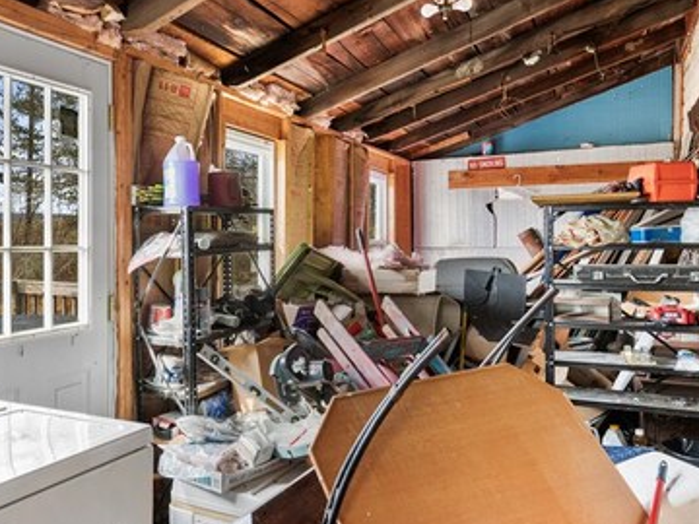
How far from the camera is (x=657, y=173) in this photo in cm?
313

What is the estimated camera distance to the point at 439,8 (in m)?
3.61

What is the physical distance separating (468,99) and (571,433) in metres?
4.55

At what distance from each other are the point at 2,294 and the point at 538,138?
6.10 m

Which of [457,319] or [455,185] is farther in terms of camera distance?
[455,185]

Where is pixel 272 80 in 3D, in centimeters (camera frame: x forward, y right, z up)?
(392, -48, 111)

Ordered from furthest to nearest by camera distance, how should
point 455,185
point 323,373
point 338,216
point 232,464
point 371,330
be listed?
1. point 455,185
2. point 338,216
3. point 371,330
4. point 323,373
5. point 232,464

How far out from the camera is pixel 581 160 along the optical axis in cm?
693

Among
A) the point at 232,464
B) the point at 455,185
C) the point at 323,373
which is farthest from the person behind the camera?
the point at 455,185

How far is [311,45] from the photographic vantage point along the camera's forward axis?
330 cm

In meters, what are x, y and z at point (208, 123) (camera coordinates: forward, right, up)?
(3.38, -0.76, 0.75)

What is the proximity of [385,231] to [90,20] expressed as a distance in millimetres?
4685

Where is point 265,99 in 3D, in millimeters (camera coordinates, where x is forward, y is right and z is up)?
(3900, -529, 993)

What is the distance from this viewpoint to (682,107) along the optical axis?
5.96 meters

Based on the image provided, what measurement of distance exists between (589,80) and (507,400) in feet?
19.5

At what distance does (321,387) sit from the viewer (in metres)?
2.93

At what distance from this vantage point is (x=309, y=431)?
238cm

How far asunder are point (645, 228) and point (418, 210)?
14.0ft

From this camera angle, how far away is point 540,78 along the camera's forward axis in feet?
19.6

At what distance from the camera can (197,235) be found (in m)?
2.73

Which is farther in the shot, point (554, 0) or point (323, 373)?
point (554, 0)

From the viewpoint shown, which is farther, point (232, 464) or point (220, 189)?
point (220, 189)

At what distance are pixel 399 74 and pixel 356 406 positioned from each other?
3351 millimetres
